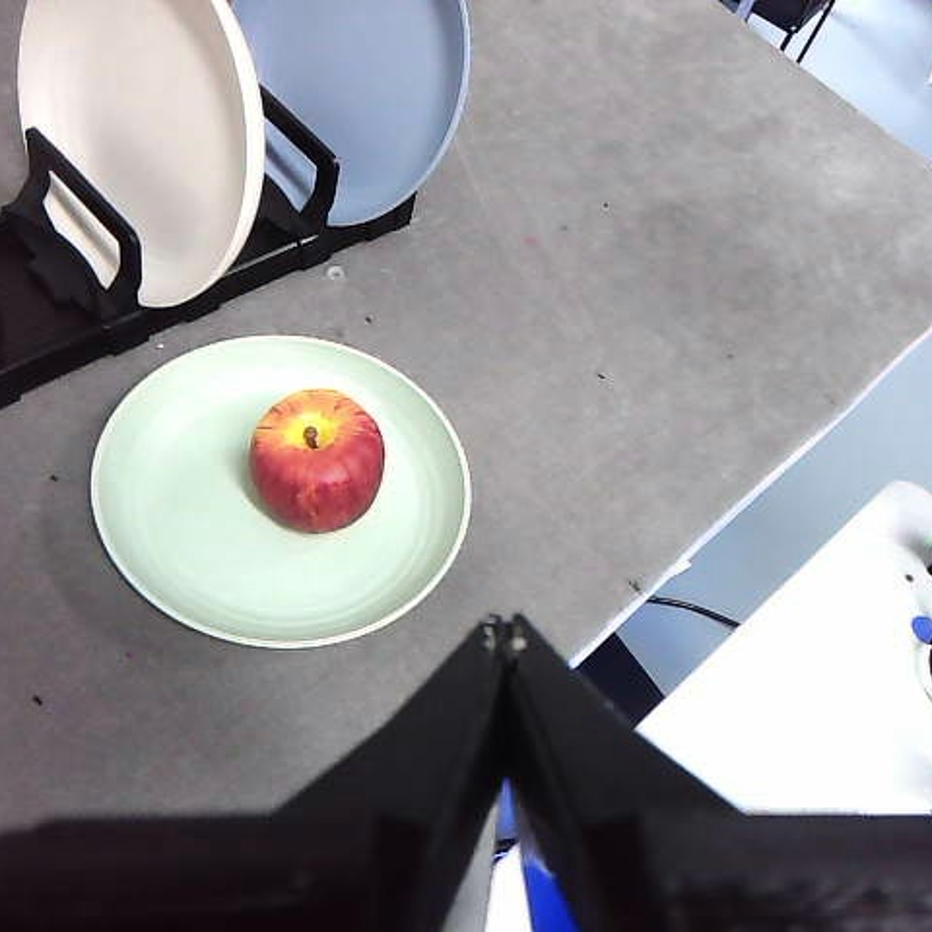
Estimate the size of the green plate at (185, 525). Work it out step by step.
True size ≈ 19.8 cm
Edges: (92, 492), (468, 492)
Size in pixels = 468 - 92 = 376 px
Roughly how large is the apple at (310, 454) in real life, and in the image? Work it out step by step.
True size ≈ 7.4 cm
Edges: (267, 411), (366, 510)
Size in pixels = √((366 - 267)² + (510 - 411)²) = 140 px
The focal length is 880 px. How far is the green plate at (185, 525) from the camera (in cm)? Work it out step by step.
Distance = focal length × true size / size in pixels = 880 × 19.8 / 376 = 46.3 cm
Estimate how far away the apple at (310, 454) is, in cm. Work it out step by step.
Distance = focal length × true size / size in pixels = 880 × 7.4 / 140 = 46.5 cm
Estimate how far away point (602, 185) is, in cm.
72.4
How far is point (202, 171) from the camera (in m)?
0.49
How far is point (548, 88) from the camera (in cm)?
77.9
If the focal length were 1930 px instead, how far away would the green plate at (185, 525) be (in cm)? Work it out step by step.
Distance = focal length × true size / size in pixels = 1930 × 19.8 / 376 = 101.6 cm
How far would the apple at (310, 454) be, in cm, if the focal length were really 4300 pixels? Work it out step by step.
Distance = focal length × true size / size in pixels = 4300 × 7.4 / 140 = 227.3 cm
